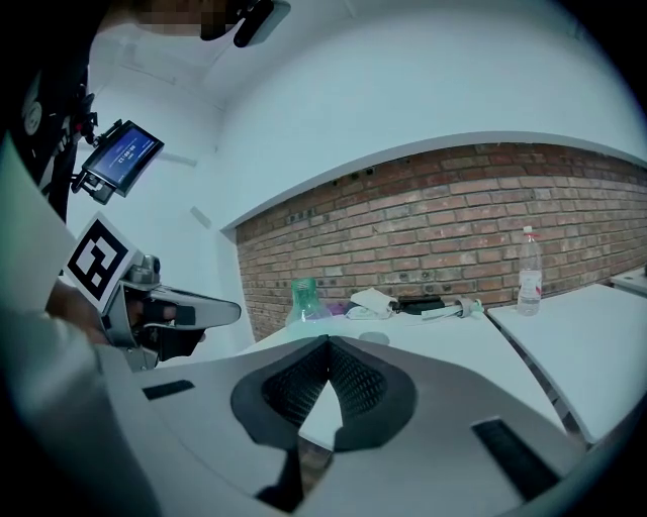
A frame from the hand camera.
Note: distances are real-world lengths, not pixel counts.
Determine the distance from the spot at 220,280 to the spot at 399,151.
=> about 150.0cm
What's the distance from my viewpoint to the spot at 240,207?
=> about 98.2cm
Camera-to-spot at 220,280 range?
=> about 115.6cm
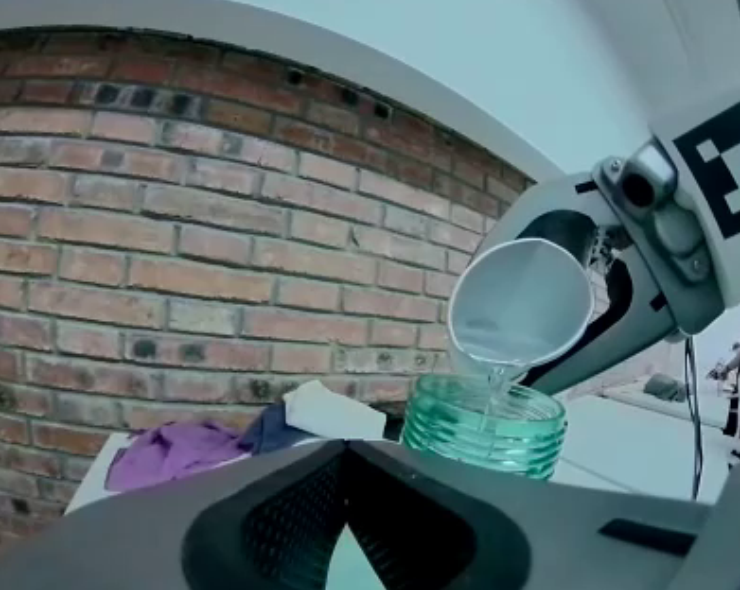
Determine the distance from the spot at 479,55 to the spot at 349,375.
=> about 73.5cm
What's the distance from my viewpoint to the spot at 398,394?
=> about 59.4cm
Camera-to-spot at 349,375 range?
=> about 53.6cm
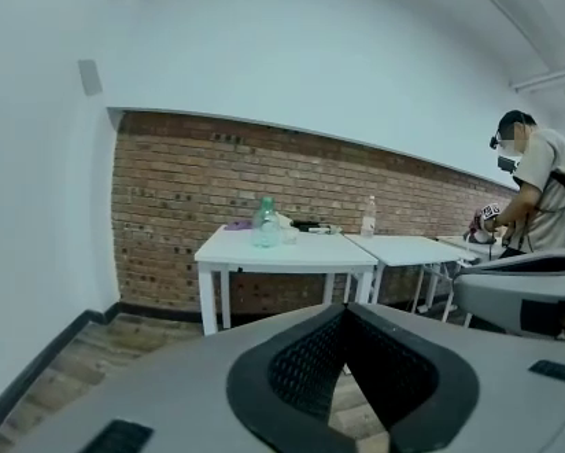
Determine the distance from the spot at 486,58 to the spot at 394,269.
=> about 262.0cm
What's the distance from my viewpoint to the spot at 458,191?
=> about 151.2cm
Camera-to-spot at 395,319 range?
=> about 8.0cm
